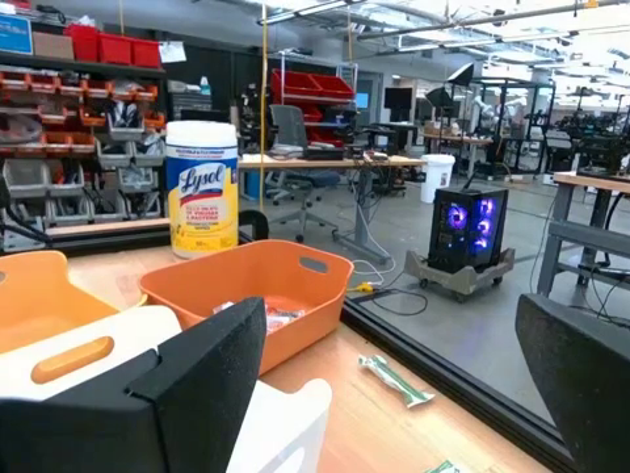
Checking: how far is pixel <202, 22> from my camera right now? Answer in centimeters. Pixel <202, 22> sits about 434 cm away.
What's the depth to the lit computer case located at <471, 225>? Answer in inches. Roughly 93 in from the viewpoint.
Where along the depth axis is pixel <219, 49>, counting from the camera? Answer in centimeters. 402 cm.
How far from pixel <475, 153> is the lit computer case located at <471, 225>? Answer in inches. My estimate is 115 in.
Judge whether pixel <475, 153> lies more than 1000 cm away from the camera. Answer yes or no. no
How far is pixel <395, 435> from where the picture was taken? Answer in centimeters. It's 34 cm away.
